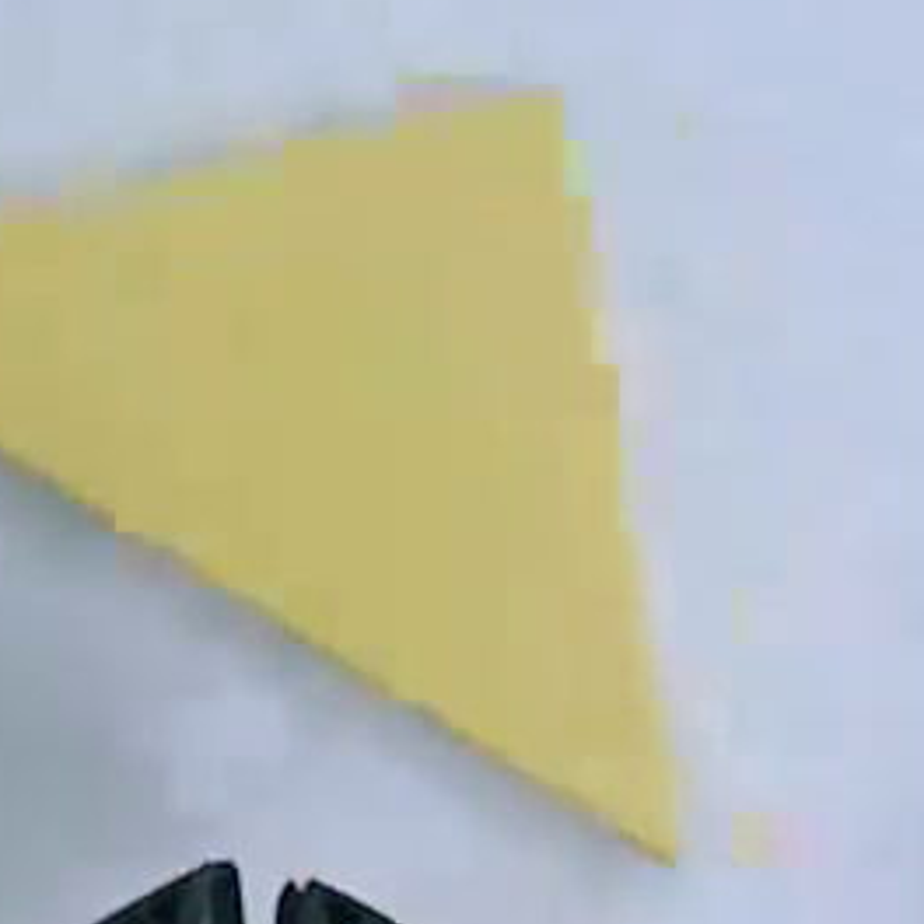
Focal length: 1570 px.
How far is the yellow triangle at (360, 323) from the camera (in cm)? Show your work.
Real size ≈ 4.9 cm
Edge pixels: (203, 584), (499, 96)
Size in the image = sqrt((499 - 203)^2 + (584 - 96)^2) = 571 px
Distance = focal length * real size / size in the image = 1570 * 4.9 / 571 = 13.5 cm
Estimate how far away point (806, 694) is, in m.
0.14
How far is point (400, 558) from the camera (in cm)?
14.3
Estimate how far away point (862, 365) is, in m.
0.14
